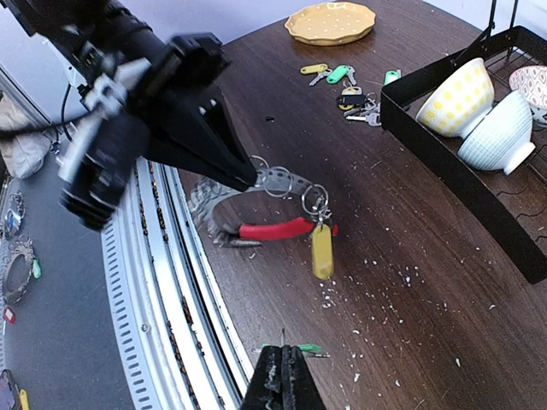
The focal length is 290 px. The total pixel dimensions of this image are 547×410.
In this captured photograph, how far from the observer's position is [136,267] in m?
0.356

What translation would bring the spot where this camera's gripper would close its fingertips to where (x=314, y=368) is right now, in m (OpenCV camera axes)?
(0.034, 0.108, 0.160)

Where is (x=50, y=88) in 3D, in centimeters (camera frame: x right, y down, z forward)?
(-56.6, -28.5, 53.3)

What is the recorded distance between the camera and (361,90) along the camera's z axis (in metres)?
0.421

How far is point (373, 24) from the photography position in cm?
48.5

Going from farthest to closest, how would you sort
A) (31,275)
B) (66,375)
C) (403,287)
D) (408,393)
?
(31,275) > (66,375) > (403,287) > (408,393)

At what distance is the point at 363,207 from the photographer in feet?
1.071

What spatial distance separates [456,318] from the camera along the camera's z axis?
239mm

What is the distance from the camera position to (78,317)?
33.5 centimetres

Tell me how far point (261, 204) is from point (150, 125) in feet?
0.705

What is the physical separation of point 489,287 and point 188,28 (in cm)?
77.3

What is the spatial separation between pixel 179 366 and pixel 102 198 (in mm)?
263

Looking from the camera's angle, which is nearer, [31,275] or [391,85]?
[391,85]

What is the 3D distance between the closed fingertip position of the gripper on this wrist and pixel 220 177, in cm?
13.2

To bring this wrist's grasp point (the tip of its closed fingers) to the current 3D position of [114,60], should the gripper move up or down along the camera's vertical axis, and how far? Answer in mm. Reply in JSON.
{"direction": "up", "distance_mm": 142}

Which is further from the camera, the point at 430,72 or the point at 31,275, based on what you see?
the point at 31,275

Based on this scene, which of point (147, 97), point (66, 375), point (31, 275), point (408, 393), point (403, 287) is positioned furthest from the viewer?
point (31, 275)

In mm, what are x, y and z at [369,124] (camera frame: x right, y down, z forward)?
(130, -110, 385)

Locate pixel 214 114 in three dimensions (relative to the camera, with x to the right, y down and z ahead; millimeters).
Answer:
(-46, -64, 201)

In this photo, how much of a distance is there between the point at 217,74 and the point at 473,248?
305mm

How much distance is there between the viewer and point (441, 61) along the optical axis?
0.324 metres

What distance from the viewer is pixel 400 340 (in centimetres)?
24.5

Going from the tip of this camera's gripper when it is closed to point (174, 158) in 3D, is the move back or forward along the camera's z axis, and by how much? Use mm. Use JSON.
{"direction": "forward", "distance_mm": 86}

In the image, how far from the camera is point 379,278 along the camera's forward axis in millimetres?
282

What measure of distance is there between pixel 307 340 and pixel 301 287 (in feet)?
0.188

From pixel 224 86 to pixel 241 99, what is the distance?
66mm

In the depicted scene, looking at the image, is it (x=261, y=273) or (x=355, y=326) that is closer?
(x=355, y=326)
